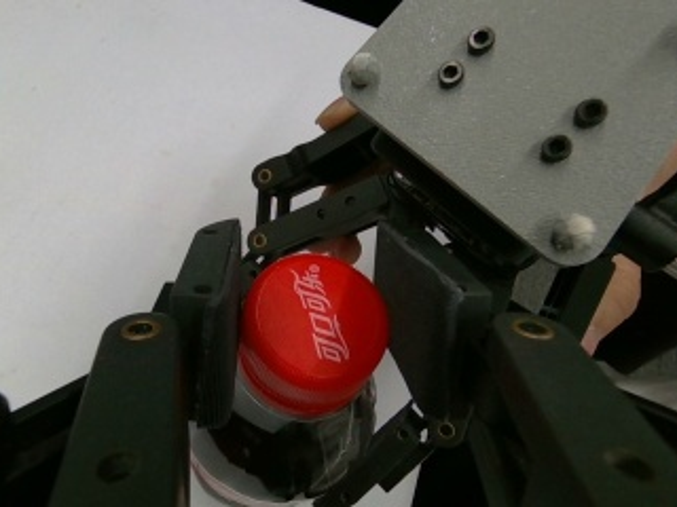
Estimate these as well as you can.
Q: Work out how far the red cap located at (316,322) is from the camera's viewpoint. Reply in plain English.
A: Its depth is about 8.8 cm.
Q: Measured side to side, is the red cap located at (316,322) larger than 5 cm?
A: no
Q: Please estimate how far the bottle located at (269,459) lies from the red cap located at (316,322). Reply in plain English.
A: I'd say 6.3 cm.
